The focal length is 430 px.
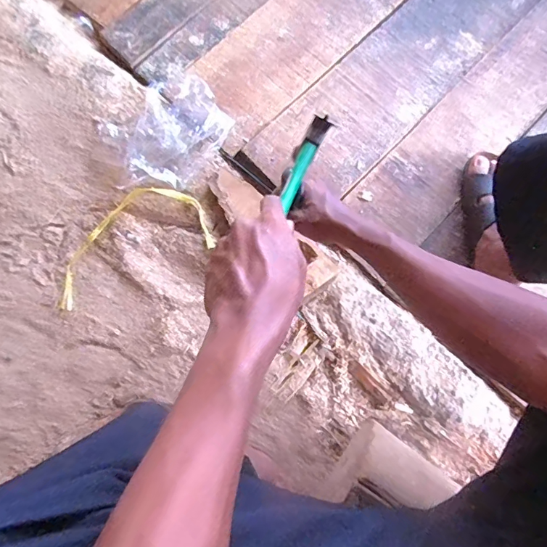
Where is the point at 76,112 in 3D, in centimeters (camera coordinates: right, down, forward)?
(-35.3, -28.9, 77.7)

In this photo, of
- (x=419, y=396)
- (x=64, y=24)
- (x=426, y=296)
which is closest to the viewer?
(x=426, y=296)

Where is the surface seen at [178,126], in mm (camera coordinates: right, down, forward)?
(-166, -256, 756)

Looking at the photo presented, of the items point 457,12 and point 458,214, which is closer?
point 458,214

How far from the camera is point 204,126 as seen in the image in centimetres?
75.3

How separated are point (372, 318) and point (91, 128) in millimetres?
590

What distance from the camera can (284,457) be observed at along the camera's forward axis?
679 millimetres

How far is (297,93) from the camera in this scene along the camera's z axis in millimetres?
789

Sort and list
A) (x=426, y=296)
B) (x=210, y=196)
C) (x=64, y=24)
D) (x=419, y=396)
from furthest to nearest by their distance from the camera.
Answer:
(x=64, y=24) > (x=210, y=196) > (x=419, y=396) > (x=426, y=296)

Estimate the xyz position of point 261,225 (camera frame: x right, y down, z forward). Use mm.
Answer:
(-9, -37, 339)

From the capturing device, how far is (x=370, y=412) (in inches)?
27.17

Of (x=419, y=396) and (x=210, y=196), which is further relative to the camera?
(x=210, y=196)

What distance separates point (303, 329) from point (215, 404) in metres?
0.468

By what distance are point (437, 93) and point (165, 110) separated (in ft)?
1.611

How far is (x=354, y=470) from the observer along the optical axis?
1.716 feet

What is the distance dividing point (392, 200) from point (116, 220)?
0.474 metres

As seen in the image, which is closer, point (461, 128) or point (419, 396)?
point (419, 396)

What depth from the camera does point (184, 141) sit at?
2.478ft

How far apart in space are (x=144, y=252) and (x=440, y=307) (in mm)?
510

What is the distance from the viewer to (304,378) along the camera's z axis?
704 mm

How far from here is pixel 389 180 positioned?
75.1 centimetres

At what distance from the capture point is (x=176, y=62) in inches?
31.45

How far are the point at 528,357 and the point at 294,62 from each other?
0.667 m
